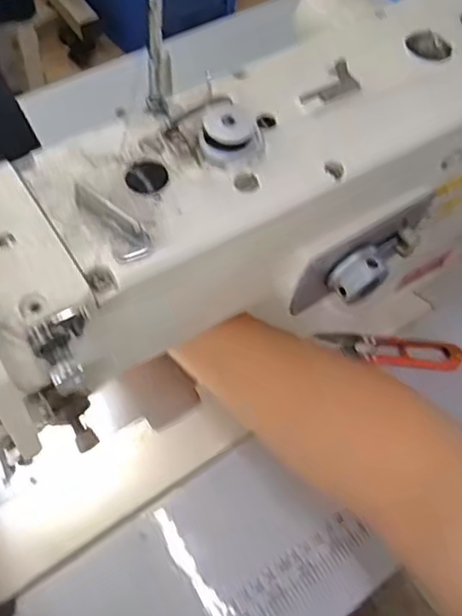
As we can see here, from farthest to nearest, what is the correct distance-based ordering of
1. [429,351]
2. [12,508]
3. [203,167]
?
[429,351] → [12,508] → [203,167]

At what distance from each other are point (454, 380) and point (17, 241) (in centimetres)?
37.8

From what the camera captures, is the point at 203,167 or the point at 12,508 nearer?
the point at 203,167

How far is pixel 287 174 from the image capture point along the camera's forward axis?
313 mm

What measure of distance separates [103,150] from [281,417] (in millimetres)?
209

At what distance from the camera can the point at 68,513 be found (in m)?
0.45

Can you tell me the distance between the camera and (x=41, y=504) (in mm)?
450

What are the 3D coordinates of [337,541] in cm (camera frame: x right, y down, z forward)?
(7.0, 15.2, 45.2)

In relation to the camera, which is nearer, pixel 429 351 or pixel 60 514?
pixel 60 514

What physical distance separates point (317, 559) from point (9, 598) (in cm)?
19.7

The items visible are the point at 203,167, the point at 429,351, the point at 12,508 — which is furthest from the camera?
the point at 429,351

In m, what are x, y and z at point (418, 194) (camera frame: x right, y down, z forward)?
(0.115, -0.072, 0.387)

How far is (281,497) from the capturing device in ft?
1.52

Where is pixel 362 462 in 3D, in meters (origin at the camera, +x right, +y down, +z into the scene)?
(0.078, 0.089, 0.398)

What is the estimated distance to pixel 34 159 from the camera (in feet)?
0.99

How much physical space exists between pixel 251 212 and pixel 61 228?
8.9 centimetres

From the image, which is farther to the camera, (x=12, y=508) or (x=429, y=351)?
(x=429, y=351)

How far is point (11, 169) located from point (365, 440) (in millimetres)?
255

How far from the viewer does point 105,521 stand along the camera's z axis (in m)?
0.45

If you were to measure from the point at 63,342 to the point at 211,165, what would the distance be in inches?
4.37

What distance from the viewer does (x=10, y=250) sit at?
277mm

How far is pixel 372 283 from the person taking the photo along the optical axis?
385 millimetres

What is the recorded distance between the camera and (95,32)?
1.67 meters
